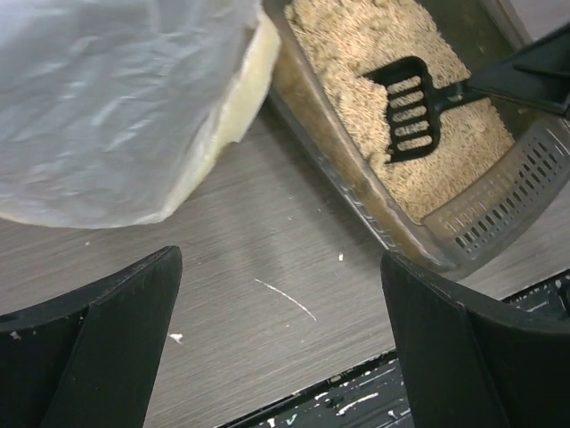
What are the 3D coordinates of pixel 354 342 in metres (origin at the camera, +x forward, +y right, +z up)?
(0.377, 0.076, -0.137)

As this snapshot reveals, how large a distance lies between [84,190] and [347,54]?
0.32 meters

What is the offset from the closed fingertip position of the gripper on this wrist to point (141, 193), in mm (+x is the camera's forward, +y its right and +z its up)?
(47, -78, 30)

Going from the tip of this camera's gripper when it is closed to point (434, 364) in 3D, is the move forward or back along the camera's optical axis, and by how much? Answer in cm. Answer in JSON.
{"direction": "back", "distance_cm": 5.2}

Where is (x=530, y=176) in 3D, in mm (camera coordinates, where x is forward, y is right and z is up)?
(350, 250, 41)

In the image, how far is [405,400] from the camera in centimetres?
37.8

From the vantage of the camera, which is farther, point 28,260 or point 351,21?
point 351,21

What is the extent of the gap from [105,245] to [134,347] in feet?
0.89

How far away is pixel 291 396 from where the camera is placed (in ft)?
1.18

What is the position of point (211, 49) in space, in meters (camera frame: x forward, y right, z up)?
(0.155, -0.032, 0.074)

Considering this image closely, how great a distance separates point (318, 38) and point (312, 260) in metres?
0.24

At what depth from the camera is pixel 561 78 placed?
0.26 meters

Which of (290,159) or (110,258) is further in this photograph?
(290,159)

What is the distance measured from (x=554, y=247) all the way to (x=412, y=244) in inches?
10.03

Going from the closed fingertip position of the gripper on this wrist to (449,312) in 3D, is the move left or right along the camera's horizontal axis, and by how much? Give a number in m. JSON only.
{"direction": "right", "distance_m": 0.044}

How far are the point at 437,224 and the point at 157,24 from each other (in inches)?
11.42

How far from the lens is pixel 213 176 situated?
365 millimetres

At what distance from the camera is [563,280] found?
42.7 centimetres

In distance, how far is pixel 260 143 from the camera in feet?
1.24

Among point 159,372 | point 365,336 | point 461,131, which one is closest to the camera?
point 159,372

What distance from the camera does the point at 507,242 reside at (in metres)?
0.34

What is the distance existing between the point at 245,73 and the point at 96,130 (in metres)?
0.14

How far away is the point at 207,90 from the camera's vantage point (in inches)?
7.22

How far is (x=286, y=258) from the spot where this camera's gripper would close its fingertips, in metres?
0.22

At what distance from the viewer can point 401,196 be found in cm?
37.9

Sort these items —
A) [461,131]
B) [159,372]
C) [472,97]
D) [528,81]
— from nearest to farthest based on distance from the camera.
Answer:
[528,81] → [472,97] → [159,372] → [461,131]

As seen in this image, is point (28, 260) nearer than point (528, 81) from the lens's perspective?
No
